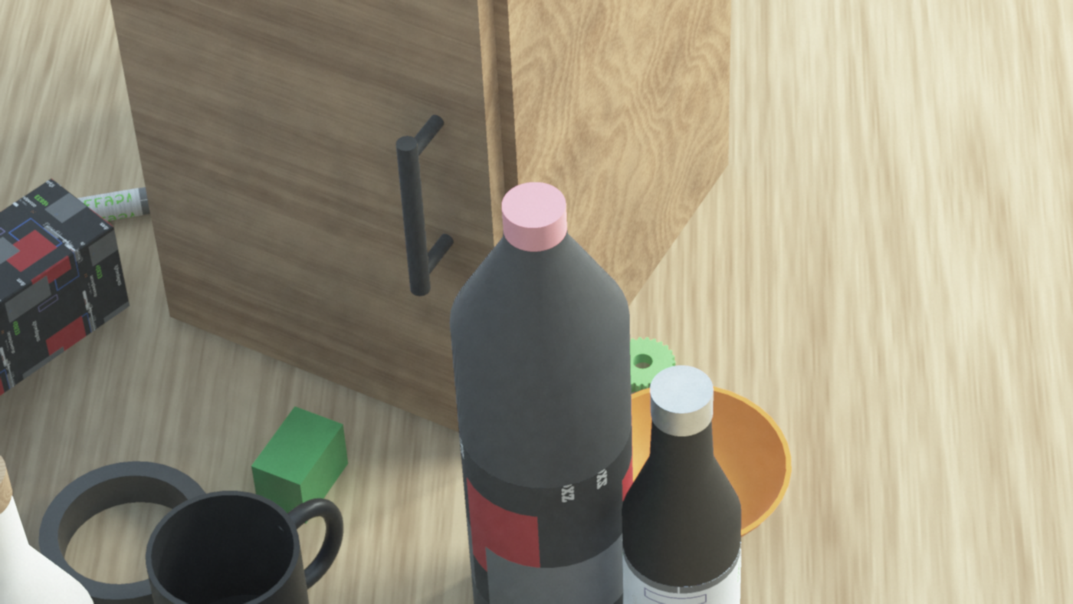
(1) Estimate the distance between the camera and the bottle at (681, 503). [metres]
Solution: That's 1.44 metres.
(2) What's the distance between the block at (300, 460) and the bottle at (681, 503) in metres?
Solution: Best guess: 0.28 metres.
(3) Estimate the distance that separates pixel (723, 47) and pixel (41, 548). [metres]
Solution: They're about 0.50 metres apart.
(4) What depth would a depth sensor at the camera report for the mug at (237, 550) in metres?
Solution: 1.58 metres.
(5) What's the distance to the block at (300, 460) from the camera position in metres?
Solution: Looks like 1.64 metres.
(6) How far apart are pixel (885, 592) and the mug at (237, 550) in real space, point to point in metres?
Solution: It's about 0.35 metres.
